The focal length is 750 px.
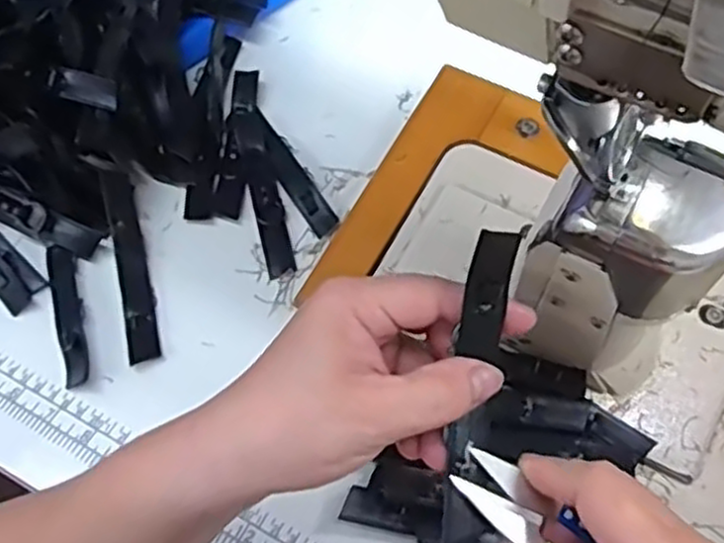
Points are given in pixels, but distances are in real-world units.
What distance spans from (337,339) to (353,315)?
0.011 m

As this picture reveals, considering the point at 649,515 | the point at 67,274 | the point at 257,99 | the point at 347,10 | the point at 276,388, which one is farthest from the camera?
the point at 347,10

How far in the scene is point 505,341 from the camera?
417 mm

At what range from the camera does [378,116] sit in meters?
0.538

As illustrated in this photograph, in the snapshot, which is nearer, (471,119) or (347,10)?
(471,119)

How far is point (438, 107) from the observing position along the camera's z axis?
502mm

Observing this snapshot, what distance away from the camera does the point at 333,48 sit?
578 mm

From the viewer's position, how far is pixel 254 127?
1.712 ft

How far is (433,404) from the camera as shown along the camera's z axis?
27.2 centimetres

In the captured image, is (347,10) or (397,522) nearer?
(397,522)

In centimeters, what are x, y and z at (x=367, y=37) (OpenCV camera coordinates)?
(0.5, -18.3, 58.3)

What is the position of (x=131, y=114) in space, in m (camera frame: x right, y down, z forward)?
(-0.144, -0.099, 0.478)

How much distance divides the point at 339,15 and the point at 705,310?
35.6 cm

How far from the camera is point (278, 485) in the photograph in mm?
276

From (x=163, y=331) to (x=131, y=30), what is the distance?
0.654 ft

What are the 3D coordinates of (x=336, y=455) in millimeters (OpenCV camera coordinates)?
(-9, 65, 271)

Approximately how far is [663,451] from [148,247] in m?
0.328

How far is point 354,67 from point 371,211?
14.5 centimetres

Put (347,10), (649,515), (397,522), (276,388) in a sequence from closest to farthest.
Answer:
(649,515), (276,388), (397,522), (347,10)

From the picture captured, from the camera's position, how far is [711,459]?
0.402 metres

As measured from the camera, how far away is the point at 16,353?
0.449 meters

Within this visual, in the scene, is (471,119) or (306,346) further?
(471,119)

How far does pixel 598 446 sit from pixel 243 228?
0.832 feet
